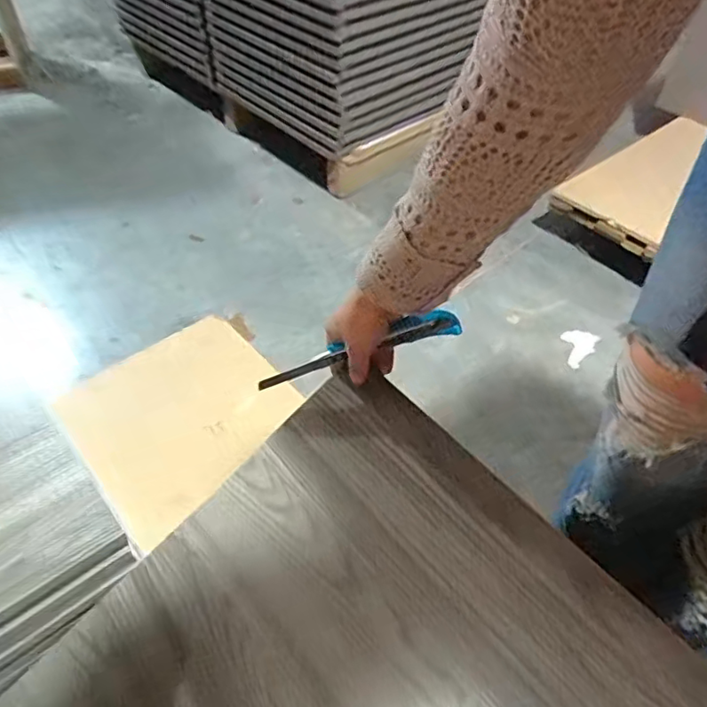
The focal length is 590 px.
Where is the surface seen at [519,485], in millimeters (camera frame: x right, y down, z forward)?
(307, 244, 1092)

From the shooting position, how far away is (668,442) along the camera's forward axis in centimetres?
53.4

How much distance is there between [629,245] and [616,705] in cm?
125.5

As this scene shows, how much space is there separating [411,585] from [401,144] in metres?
1.563

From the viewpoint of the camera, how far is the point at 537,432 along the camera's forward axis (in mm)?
1191

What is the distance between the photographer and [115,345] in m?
1.345

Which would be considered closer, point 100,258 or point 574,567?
point 574,567

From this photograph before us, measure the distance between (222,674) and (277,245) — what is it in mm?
1243

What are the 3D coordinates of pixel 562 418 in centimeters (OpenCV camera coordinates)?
(42.9, 13.4, 120.7)

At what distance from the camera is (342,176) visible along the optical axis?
1707 millimetres

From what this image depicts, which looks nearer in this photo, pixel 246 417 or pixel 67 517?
pixel 67 517

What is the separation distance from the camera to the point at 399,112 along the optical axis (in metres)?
1.813

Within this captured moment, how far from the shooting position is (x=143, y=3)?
6.045 ft

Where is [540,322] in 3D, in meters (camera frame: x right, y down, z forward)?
(0.449, -0.074, 1.412)

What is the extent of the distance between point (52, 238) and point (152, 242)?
0.246 m

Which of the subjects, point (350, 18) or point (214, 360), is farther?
point (350, 18)

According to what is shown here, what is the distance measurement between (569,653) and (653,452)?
195 millimetres

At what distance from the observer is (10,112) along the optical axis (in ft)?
6.840

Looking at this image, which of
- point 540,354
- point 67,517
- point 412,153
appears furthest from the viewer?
point 412,153

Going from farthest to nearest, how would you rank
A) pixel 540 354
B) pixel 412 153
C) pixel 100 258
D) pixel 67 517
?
pixel 412 153
pixel 100 258
pixel 540 354
pixel 67 517

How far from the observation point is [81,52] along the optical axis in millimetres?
2471

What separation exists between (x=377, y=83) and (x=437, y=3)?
27.6cm

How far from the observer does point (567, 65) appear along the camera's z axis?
0.280 m
